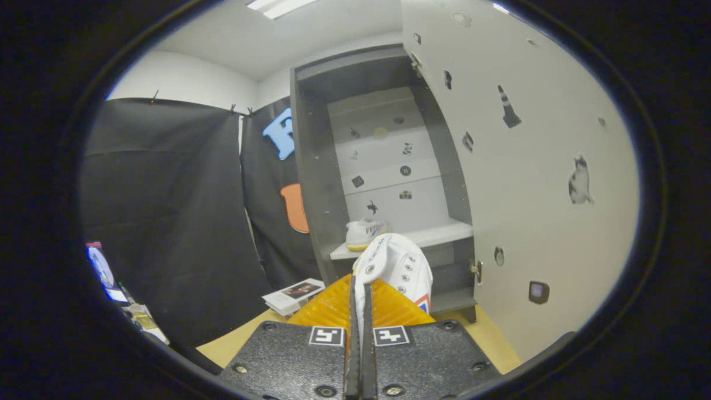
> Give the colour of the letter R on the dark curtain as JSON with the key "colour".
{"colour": "blue"}
> Let me know the depth of the surface at x=354, y=155. In cm, please. Round it. Use a full sentence.
From the viewpoint of this photo, the surface at x=354, y=155 is 68 cm away.
> Out of the surface at x=409, y=306 and the shoe cabinet near x=380, y=180, which is closer in? Use a full sentence.
For the surface at x=409, y=306 versus the shoe cabinet near x=380, y=180, closer to the camera is the surface at x=409, y=306.
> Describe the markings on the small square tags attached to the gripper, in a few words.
black and white blocky patterns
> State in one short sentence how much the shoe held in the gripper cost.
The photo doesn't show what the shoe cost, so I can't tell.
